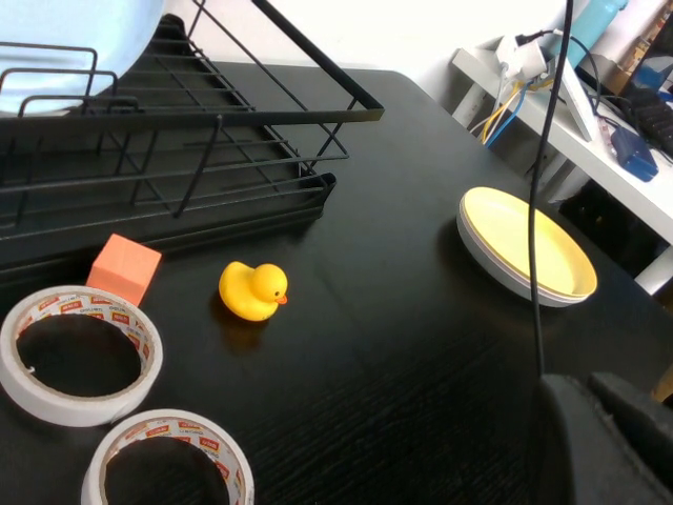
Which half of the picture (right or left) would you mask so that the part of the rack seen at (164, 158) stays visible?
right
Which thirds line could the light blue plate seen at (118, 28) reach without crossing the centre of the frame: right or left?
left
